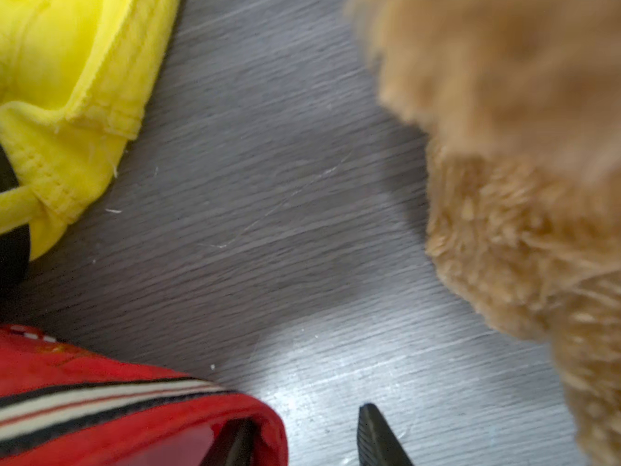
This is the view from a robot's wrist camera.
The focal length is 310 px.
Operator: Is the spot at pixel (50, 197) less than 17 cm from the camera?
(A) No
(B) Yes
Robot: (B)
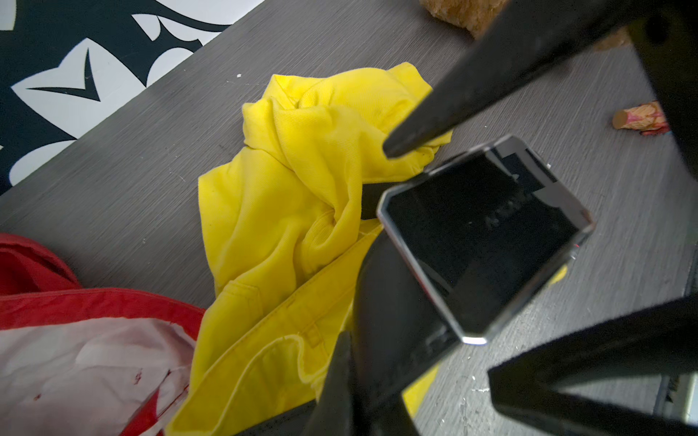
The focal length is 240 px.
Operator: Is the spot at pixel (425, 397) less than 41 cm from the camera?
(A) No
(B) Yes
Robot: (B)
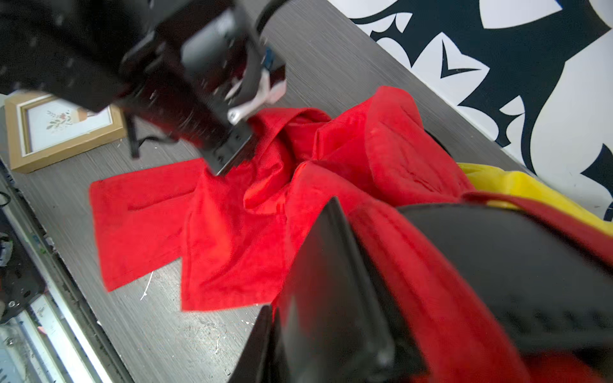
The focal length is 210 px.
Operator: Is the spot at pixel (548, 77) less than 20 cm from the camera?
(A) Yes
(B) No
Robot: (B)
